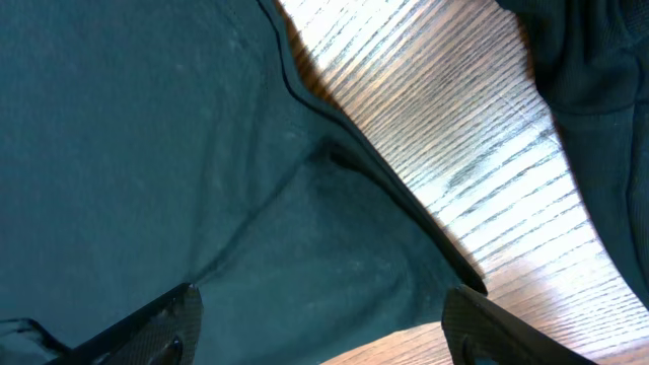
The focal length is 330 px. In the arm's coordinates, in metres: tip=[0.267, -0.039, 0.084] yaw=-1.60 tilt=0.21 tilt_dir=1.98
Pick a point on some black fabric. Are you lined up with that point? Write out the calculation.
Black fabric: pixel (589, 34)
Spot straight below the gripper: (356, 161)
Offset right in the picture: about 0.080 m
Offset up in the picture: about 0.065 m
Picture right, in the arm's axes = (cos(yaw), sin(yaw)) = (cos(-1.60), sin(-1.60)) = (-0.029, -1.000)
Picture up, in the arm's axes = (-sin(yaw), cos(yaw)) = (1.000, -0.029)
Move = offset right * picture right + offset up * picture up = 0.080 * (-0.029, -1.000) + 0.065 * (1.000, -0.029) = (0.063, -0.082) m
New position = tip + move = (0.267, -0.039) + (0.063, -0.082) = (0.330, -0.121) m
Distance to move = sqrt(0.063^2 + (-0.082)^2) = 0.103 m
Lined up (within 0.02 m)? 0.103 >= 0.02, so no
